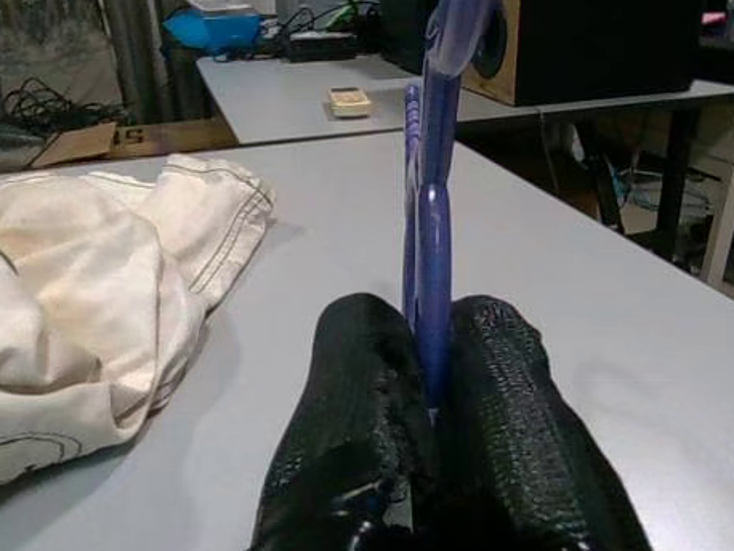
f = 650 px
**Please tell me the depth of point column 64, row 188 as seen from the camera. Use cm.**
36.3 centimeters

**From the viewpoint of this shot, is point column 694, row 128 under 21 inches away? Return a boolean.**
false

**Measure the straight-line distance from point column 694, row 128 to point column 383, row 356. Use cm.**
98.5 centimeters

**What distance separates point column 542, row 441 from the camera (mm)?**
63 millimeters

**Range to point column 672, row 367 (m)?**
0.312 meters

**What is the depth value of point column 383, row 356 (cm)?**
7.3 centimeters

